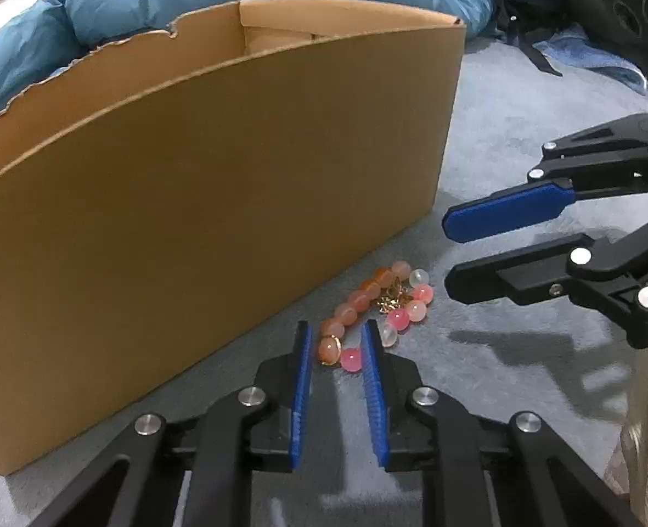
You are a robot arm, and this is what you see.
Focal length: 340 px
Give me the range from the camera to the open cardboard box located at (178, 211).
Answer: 8.4 centimeters
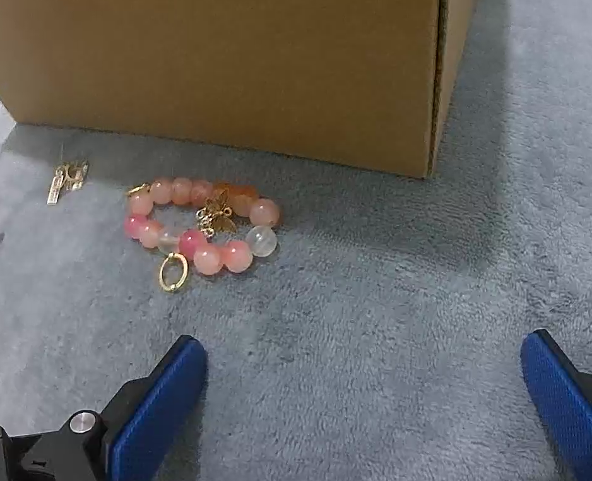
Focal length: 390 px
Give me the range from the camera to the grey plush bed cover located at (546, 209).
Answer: 9.8 centimeters
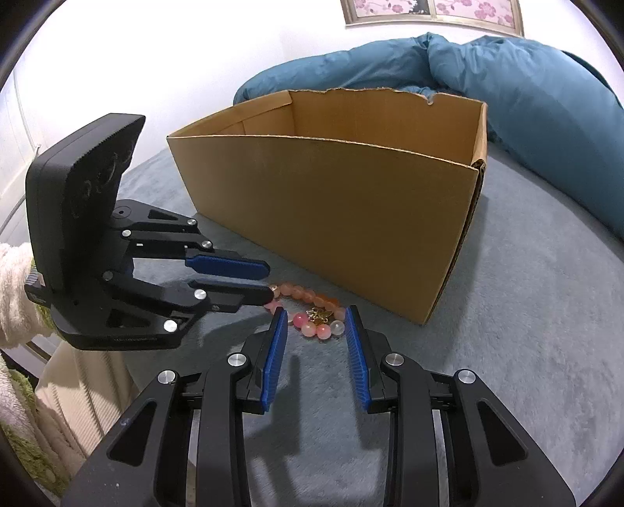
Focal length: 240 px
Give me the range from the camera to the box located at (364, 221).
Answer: 11.4 centimeters
